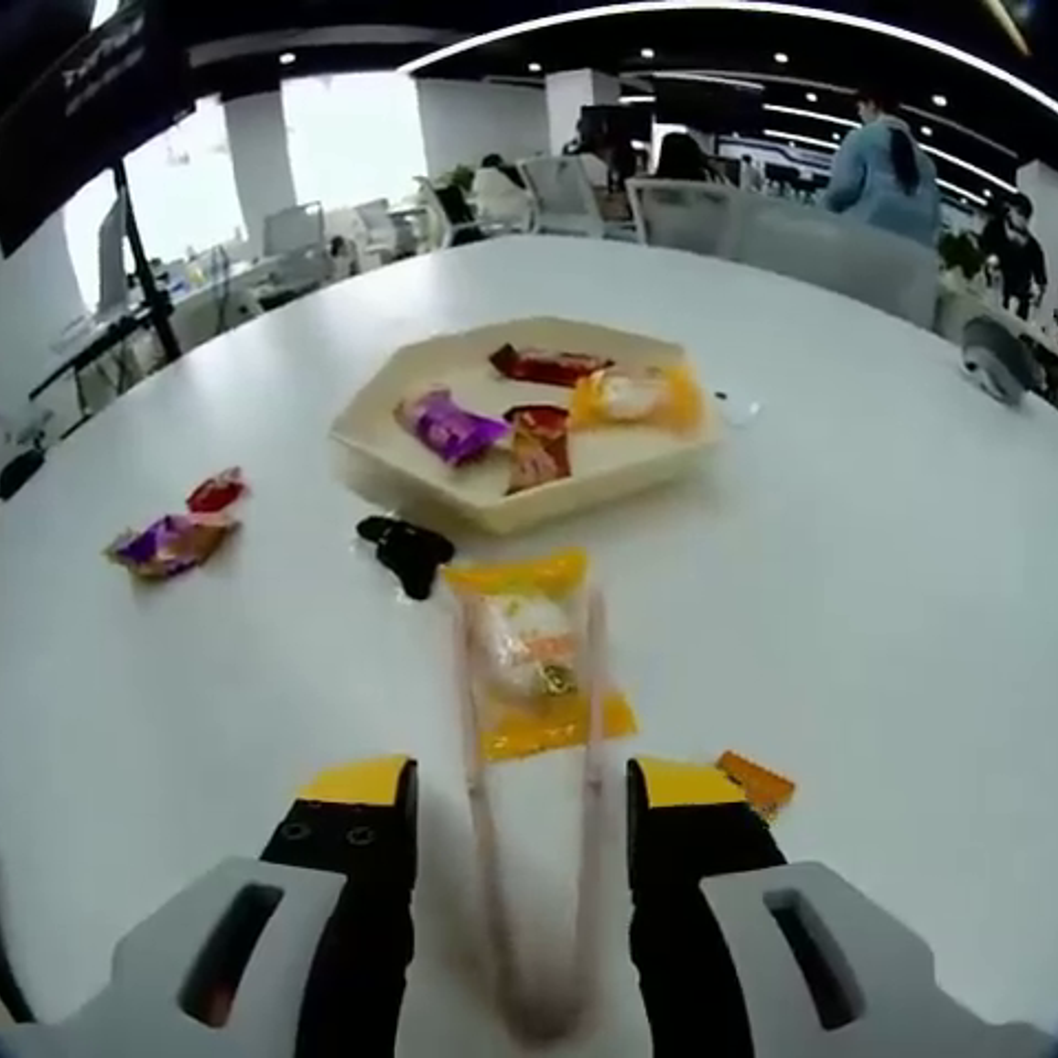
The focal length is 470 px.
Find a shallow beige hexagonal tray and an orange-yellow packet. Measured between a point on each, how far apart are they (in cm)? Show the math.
Shallow beige hexagonal tray: at (655, 457), depth ≈ 18.5 cm
Orange-yellow packet: at (532, 660), depth ≈ 14.1 cm
Difference in the image plane ≈ 8.8 cm
Depth difference = 18.5 − 14.1 = 4.4 cm
Distance = √(difference in the image plane² + depth difference²) = √(8.8² + 4.4²) = 9.8 cm
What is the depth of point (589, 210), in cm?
166.4
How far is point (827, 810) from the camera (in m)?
0.107
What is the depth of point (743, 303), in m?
0.465
